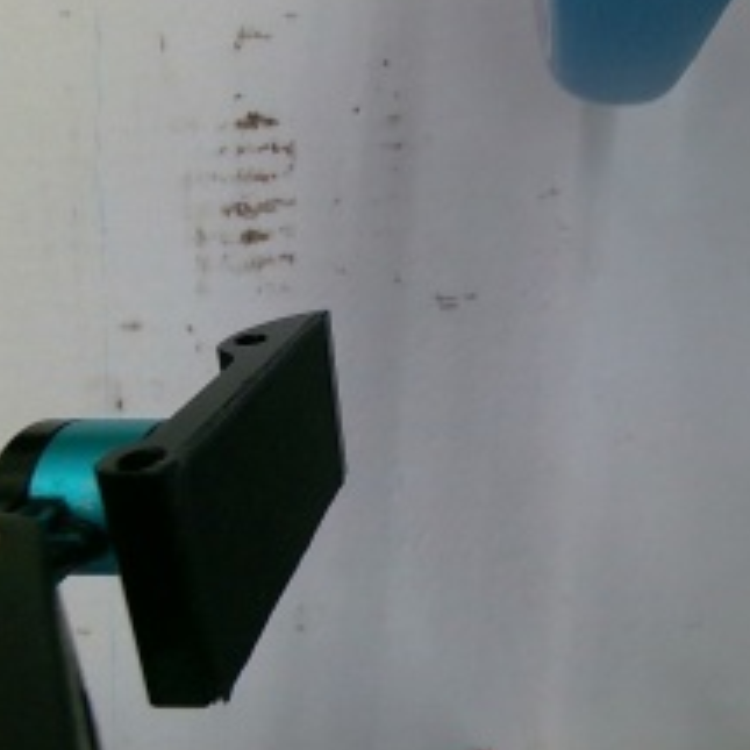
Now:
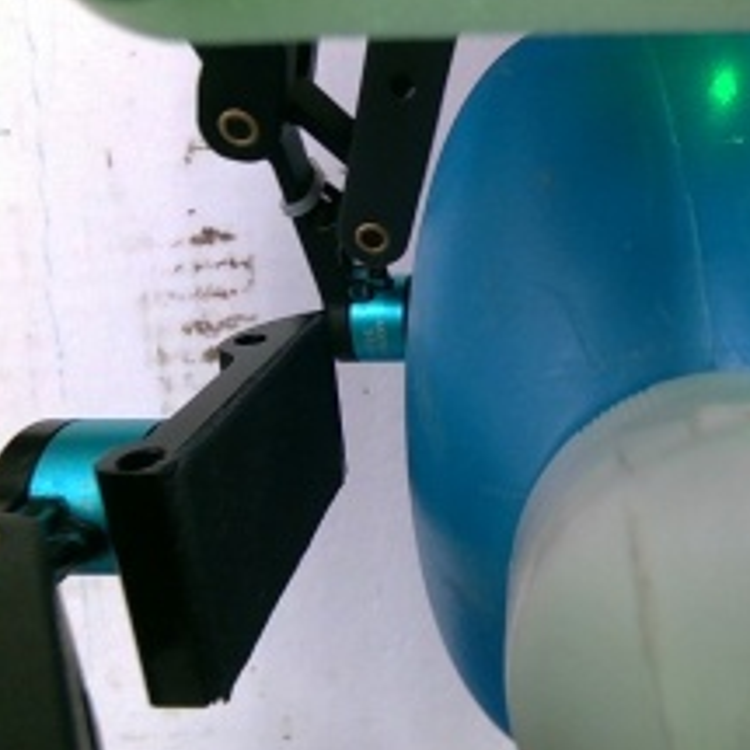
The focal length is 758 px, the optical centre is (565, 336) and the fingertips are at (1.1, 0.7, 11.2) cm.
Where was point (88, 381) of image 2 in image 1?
[129, 258]
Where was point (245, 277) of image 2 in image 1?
[286, 162]
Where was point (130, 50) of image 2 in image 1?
out of view
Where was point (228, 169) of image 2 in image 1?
[275, 56]
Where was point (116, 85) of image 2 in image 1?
out of view
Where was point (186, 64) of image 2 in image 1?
out of view
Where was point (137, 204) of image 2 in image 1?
[186, 87]
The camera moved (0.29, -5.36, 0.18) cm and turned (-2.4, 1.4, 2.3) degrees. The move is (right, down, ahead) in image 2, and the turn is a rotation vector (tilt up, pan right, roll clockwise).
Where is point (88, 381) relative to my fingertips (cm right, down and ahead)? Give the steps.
In image 1: (129, 258)
Lens distortion: small
With the camera's turn undone = (129, 258) rotated by (2.4, -1.4, -2.3) degrees = (98, 243)
Disparity in y = 243 − 381 = -138 px
Pixels from centre = 243 − 336 = -93 px
Depth = (focal length × move down − pixels from centre × move ahead) / disparity = (758 × (-5.36) − (-93) × 0.18) / (-138) = (-4062.88 − (-16.74)) / (-138) = -4046.14 / (-138) = 29.3 cm
Right of the camera ≈ -18.6 cm
Down from the camera ≈ 1.8 cm
Offset = (right, down, depth) − fingertips = (-18.6, 1.8, 29.3) − (1.1, 0.7, 11.2) = (-19.7, 1.1, 18.1) cm
Would closing now pinch that exact spot? no
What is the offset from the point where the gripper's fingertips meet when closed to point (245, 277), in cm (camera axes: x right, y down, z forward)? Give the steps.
In image 1: (286, 162)
Lens distortion: small
With the camera's turn undone = (286, 162) rotated by (2.4, -1.4, -2.3) degrees = (254, 138)
Disparity in y = 138 − 277 = -139 px
Pixels from centre = 138 − 336 = -198 px
Depth = (focal length × move down − pixels from centre × move ahead) / disparity = (758 × (-5.36) − (-198) × 0.18) / (-139) = (-4062.88 − (-35.64)) / (-139) = -4027.24 / (-139) = 29.0 cm
Right of the camera = (x − centre x) × depth / focal length = (245 − 565) × 29.0 / 758 = -12.2 cm
Down from the camera = (y − centre y) × depth / focal length = (277 − 336) × 29.0 / 758 = -2.3 cm
Offset = (right, down, depth) − fingertips = (-12.2, -2.3, 29.0) − (1.1, 0.7, 11.2) = (-13.3, -3.0, 17.8) cm
Would closing now pinch that exact spot? no
